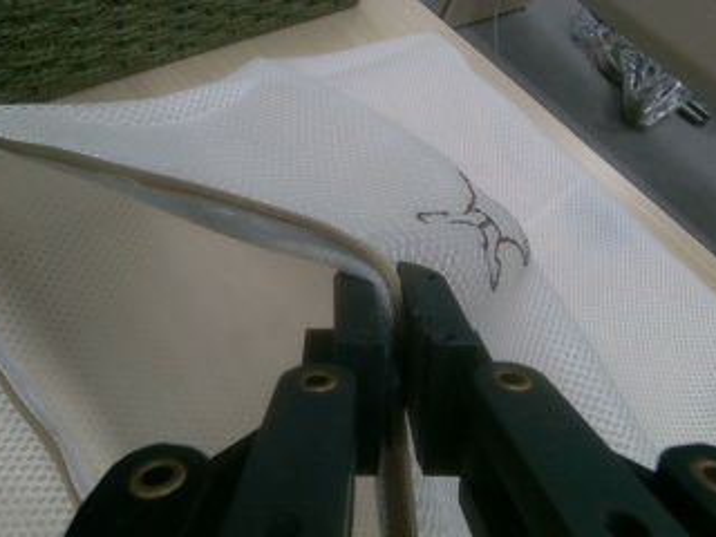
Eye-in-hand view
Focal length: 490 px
Depth comparison between the point at x=392, y=50 and the point at x=453, y=470: which is farther?
Comparing how far the point at x=392, y=50 and the point at x=453, y=470 are from the camera, the farther is the point at x=392, y=50.

Please identify which of the point at x=260, y=417 and the point at x=714, y=61 is nearest the camera.
Between the point at x=260, y=417 and the point at x=714, y=61, the lens is nearest to the point at x=260, y=417.

Work out whether the point at x=25, y=314 or the point at x=535, y=415 is the more distant one.
Comparing the point at x=25, y=314 with the point at x=535, y=415, the object at greater depth is the point at x=25, y=314.

Can you tell how far the point at x=283, y=361 is from the camera?
The z-distance from the camera to the point at x=283, y=361 is 236 mm.

What's the straight distance from the point at x=392, y=50 over to the point at x=535, y=415?
The real-world distance between the point at x=392, y=50 and the point at x=535, y=415 is approximately 387 mm.

